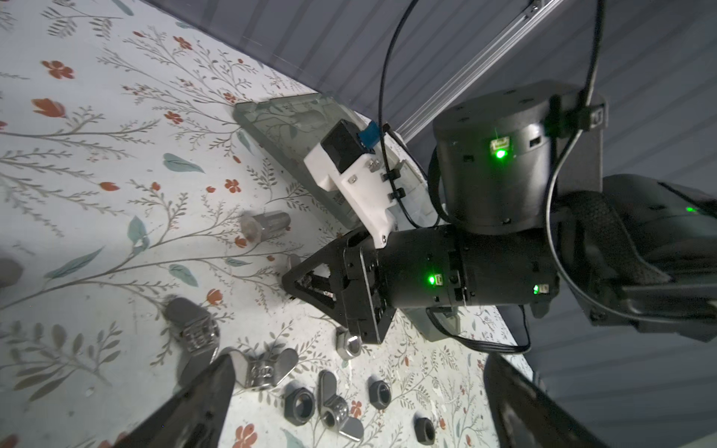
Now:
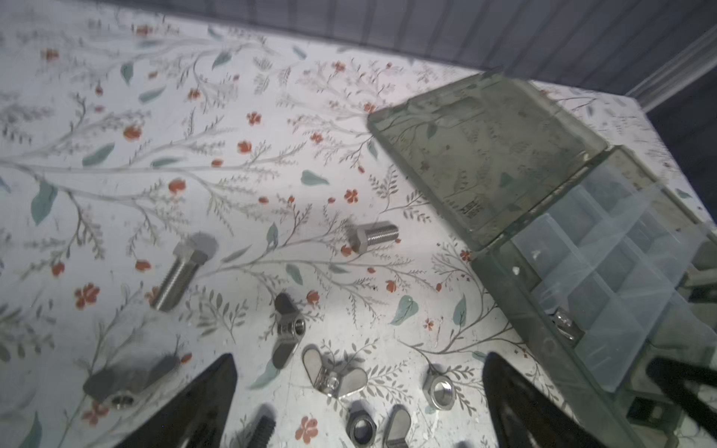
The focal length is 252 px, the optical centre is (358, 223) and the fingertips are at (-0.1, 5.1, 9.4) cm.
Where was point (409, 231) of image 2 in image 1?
[295, 219]
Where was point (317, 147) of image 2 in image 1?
[177, 128]
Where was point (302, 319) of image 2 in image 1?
[214, 320]
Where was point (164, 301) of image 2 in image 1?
out of view
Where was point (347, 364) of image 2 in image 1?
[270, 353]
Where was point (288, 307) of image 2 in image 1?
[196, 311]
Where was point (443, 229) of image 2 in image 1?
[320, 216]
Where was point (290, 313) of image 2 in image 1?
[199, 316]
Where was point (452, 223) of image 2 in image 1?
[330, 209]
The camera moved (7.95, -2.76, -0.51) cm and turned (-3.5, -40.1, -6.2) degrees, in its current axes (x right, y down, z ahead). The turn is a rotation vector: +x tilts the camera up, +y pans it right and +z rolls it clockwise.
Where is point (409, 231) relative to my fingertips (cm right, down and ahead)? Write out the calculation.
Match in image 1: (295, 219)
Lens distortion: small
With the camera's turn undone = (295, 219) rotated by (3.5, 40.1, 6.2) degrees = (483, 205)
Disparity in x = 483 - 409 = 74 px
Pixels from centre = 483 - 358 = 125 px
Depth = (focal length * move right - pixels from centre * move ahead) / disparity = (252 * 7.95 - 125 * (-0.51)) / 74 = (2003.4 - (-63.75)) / 74 = 2067.15 / 74 = 27.9 cm
Right of the camera ~ 5.5 cm
Down from the camera ~ 0.8 cm
Offset = (right, down, depth) - fingertips = (5.5, 0.8, 27.9) - (-0.1, 5.1, 9.4) = (5.6, -4.3, 18.5) cm
If I closed now, would that point be between the fingertips? no
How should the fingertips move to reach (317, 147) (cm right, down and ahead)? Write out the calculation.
Match in image 1: (177, 128)
Lens distortion: small
With the camera's turn undone = (177, 128) rotated by (3.5, 40.1, 6.2) degrees = (386, 121)
Disparity in x = 386 - 317 = 69 px
Pixels from centre = 386 - 358 = 28 px
Depth = (focal length * move right - pixels from centre * move ahead) / disparity = (252 * 7.95 - 28 * (-0.51)) / 69 = (2003.4 - (-14.28)) / 69 = 2017.68 / 69 = 29.2 cm
Right of the camera ~ -4.8 cm
Down from the camera ~ -8.2 cm
Offset = (right, down, depth) - fingertips = (-4.8, -8.2, 29.2) - (-0.1, 5.1, 9.4) = (-4.7, -13.3, 19.8) cm
If I closed now, would that point be between the fingertips? no
